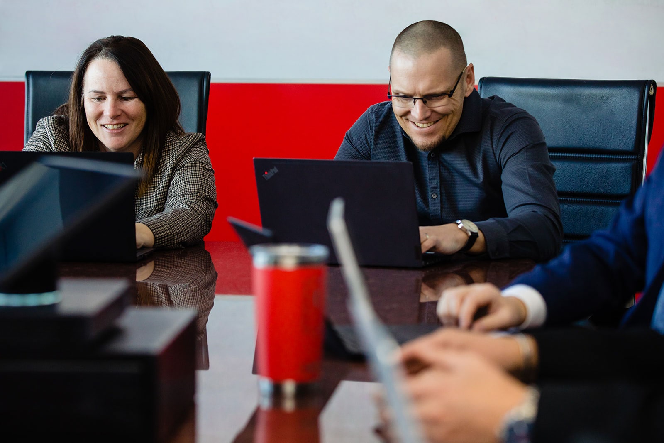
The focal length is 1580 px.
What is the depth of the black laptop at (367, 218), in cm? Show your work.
Edges: (253, 159), (435, 261)
Actual size ≈ 40.4 cm
Size in the image = √((435 - 253)² + (261 - 159)²) = 209 px
Depth = focal length · actual size / size in the image = 1580 · 40.4 / 209 = 305.4 cm
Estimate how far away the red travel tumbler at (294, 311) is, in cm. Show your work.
Edges: (289, 244), (289, 396)
Actual size ≈ 22.9 cm
Size in the image = 396 - 244 = 152 px
Depth = focal length · actual size / size in the image = 1580 · 22.9 / 152 = 238.0 cm
